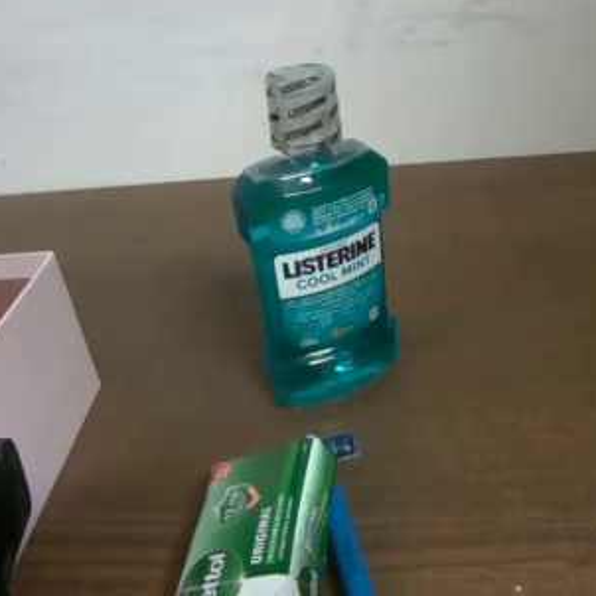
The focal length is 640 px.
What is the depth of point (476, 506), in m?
0.284
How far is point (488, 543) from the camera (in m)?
0.268
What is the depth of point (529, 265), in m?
0.451
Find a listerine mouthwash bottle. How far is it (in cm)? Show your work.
Pixel: (312, 192)
Edge pixels: (243, 238), (381, 230)
Size in the image = √((381 − 243)² + (238 − 230)²) = 138 px
Actual size ≈ 6.8 cm
Distance from the camera = focal length × actual size ÷ size in the image = 640 × 6.8 ÷ 138 = 31.5 cm
